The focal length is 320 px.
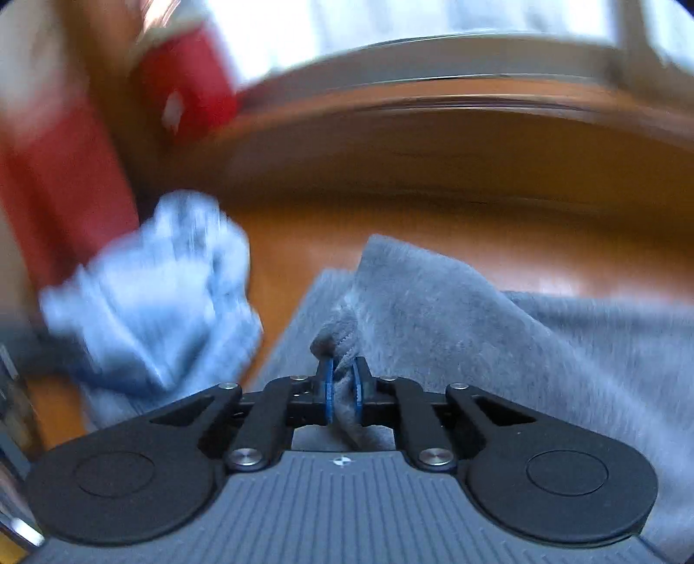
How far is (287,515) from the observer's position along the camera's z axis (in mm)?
43

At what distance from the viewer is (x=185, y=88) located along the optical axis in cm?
36.5

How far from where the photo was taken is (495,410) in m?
0.079

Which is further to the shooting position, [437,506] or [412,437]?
[412,437]

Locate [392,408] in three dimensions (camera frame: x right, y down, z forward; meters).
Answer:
(0.015, 0.035, 0.087)

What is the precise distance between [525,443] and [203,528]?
6.6 cm

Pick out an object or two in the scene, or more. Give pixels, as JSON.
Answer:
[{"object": "red box", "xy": [187, 96]}, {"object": "grey garment", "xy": [477, 321]}]

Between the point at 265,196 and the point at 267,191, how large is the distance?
1.0 centimetres

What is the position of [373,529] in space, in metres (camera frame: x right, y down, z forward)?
(0.005, 0.039, 0.040)

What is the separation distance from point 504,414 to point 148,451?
0.295 ft

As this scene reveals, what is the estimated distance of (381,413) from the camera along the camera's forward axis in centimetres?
8.8

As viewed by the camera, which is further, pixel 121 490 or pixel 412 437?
pixel 412 437

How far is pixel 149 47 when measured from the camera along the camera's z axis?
0.304 meters

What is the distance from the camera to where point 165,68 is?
0.338 metres

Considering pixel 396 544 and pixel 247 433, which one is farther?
pixel 247 433

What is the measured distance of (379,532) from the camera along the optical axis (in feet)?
0.128

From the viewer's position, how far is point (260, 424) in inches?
2.75
